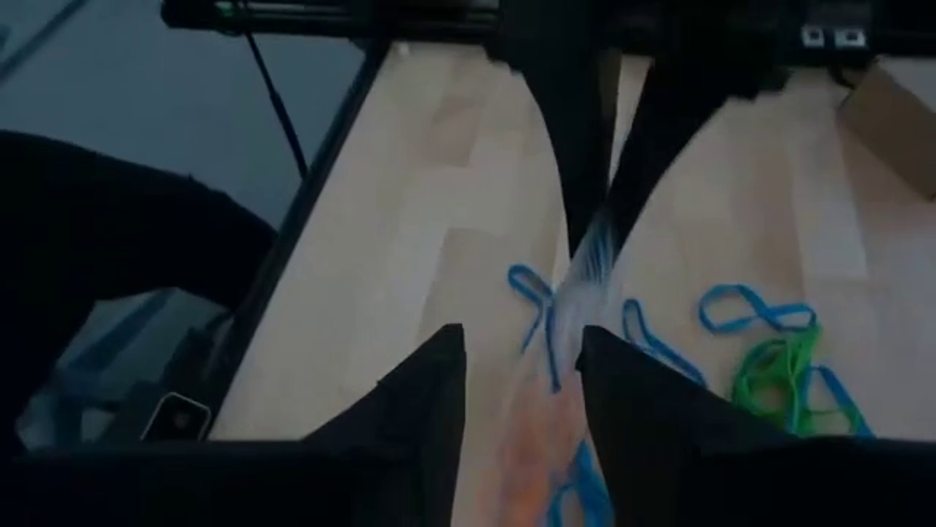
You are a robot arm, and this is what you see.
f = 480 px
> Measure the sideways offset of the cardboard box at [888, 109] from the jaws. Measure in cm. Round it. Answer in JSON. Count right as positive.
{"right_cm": 31}
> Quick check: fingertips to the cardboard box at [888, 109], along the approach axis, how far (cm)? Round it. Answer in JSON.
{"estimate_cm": 28}
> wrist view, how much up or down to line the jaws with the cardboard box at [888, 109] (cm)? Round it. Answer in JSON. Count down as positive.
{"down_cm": -4}
